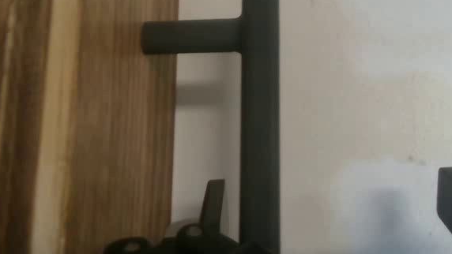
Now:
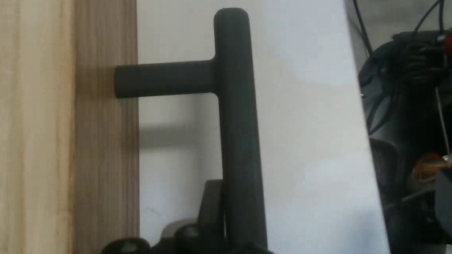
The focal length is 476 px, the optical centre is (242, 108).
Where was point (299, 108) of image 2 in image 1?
out of view
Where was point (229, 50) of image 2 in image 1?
moved
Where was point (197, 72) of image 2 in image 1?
moved
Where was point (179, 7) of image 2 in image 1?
out of view
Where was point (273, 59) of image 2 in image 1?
out of view
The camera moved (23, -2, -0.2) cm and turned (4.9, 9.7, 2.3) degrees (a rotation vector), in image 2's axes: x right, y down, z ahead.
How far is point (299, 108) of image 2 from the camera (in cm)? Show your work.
Same point in image 1: out of view, so can't triangulate
Estimated depth ≈ 26.0 cm
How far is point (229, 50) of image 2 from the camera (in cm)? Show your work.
Same point in image 1: it moved, so can't triangulate
Estimated depth ≈ 17.5 cm
